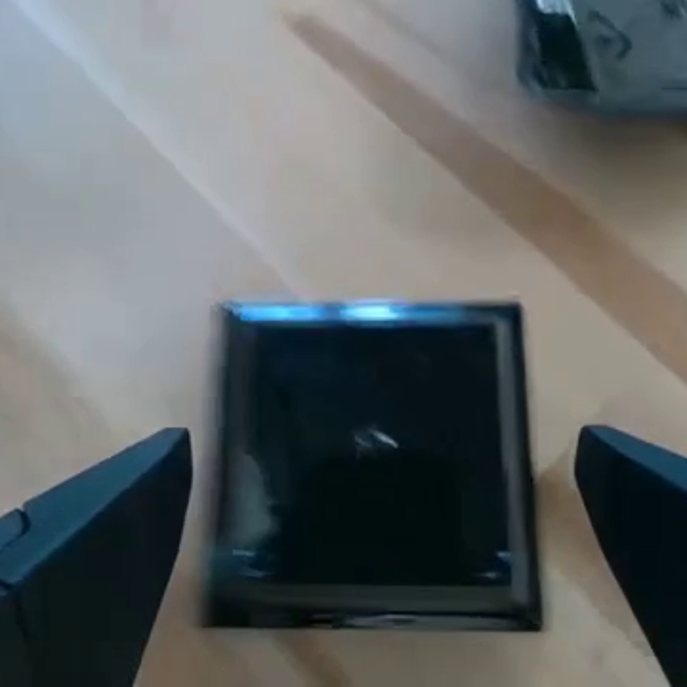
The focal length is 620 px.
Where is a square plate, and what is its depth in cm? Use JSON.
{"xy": [371, 458], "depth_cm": 11.2}
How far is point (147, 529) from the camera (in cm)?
8.6
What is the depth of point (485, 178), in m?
0.14
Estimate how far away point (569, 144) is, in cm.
13.7
